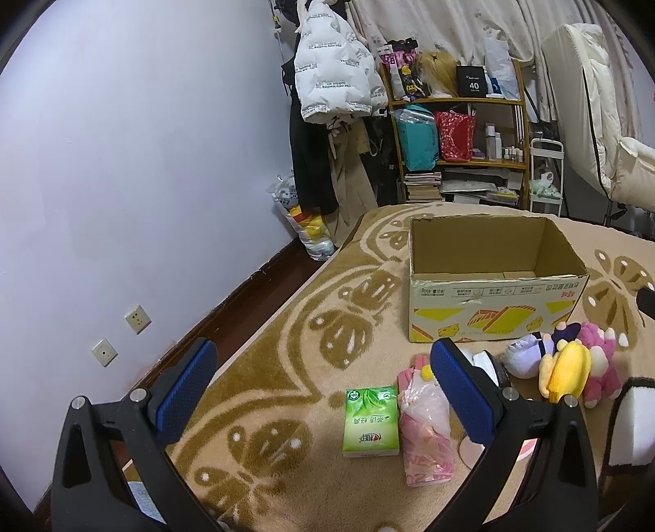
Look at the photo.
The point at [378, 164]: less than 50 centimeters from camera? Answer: No
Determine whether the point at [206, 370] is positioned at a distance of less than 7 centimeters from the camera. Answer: No
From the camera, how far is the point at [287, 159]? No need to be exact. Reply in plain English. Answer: I'd say 133 centimeters.
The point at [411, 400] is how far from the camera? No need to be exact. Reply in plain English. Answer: I'd say 22 centimeters.
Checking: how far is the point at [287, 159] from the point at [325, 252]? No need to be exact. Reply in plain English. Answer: Close to 57 centimeters.
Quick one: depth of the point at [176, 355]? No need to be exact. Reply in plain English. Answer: It's roughly 91 centimeters from the lens.
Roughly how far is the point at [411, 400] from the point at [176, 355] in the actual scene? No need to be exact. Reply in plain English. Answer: Around 104 centimeters.
